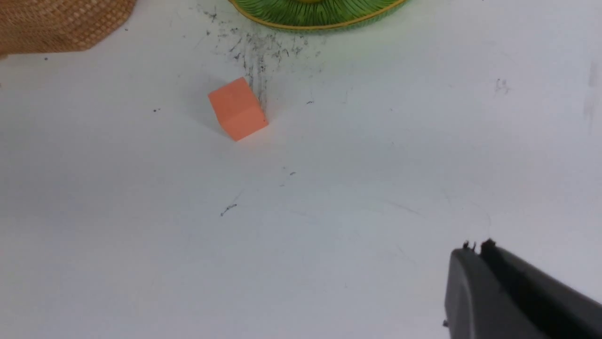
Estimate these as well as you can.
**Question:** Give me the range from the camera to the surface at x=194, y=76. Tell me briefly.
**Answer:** Roughly 17.0 in from the viewpoint.

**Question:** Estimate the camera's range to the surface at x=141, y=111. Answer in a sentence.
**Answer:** It's 17.0 in away.

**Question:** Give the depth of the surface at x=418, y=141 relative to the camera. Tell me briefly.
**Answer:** Roughly 13.8 in.

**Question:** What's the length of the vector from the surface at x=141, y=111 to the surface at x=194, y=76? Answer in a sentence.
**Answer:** I'd say 2.5 in.

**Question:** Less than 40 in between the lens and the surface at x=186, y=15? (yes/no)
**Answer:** yes

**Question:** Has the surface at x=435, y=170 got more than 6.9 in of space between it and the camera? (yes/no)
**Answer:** yes

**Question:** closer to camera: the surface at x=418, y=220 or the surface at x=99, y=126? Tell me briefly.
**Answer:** Looks like the surface at x=418, y=220.

